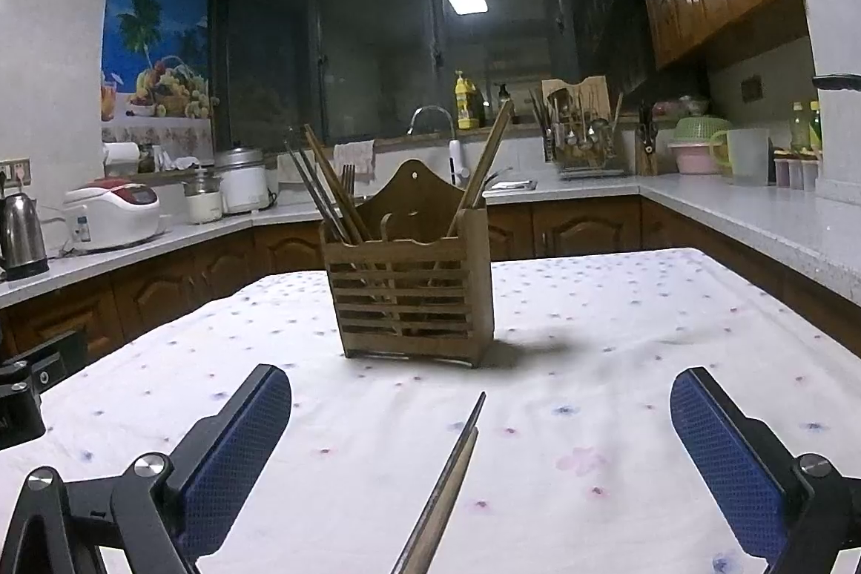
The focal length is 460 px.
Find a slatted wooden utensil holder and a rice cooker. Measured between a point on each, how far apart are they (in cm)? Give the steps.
Slatted wooden utensil holder: at (412, 291), depth ≈ 39.8 cm
Rice cooker: at (107, 213), depth ≈ 103.2 cm
Gap across the image ≈ 105.5 cm
Depth gap = 103.2 - 39.8 = 63.4 cm
Straight-line distance = √(gap across the image² + depth gap²) = √(105.5² + 63.4²) = 123.1 cm
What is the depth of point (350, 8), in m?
2.161
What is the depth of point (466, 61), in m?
2.103
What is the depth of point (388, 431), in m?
0.295
